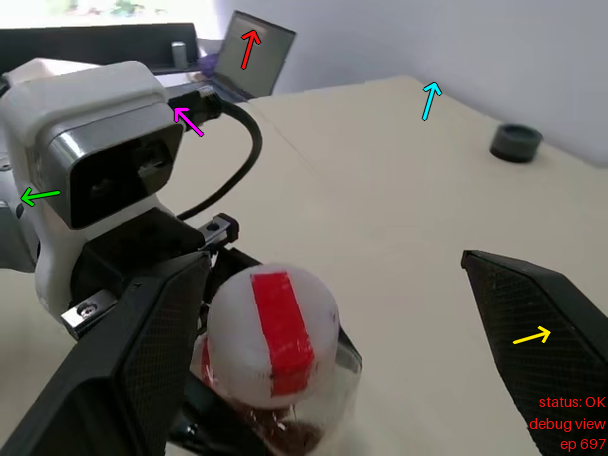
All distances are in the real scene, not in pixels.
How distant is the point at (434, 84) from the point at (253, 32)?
46.8 cm
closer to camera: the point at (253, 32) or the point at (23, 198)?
the point at (23, 198)
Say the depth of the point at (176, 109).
14.4 cm
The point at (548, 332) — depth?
6.8 cm
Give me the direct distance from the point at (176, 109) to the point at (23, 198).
6.2 cm
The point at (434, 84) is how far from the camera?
75.6 cm
